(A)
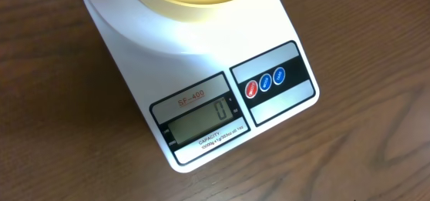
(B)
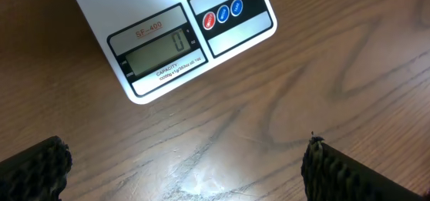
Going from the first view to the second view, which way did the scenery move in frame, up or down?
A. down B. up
B
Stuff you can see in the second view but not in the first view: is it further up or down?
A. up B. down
B
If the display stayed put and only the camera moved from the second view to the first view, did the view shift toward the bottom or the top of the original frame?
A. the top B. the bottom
A
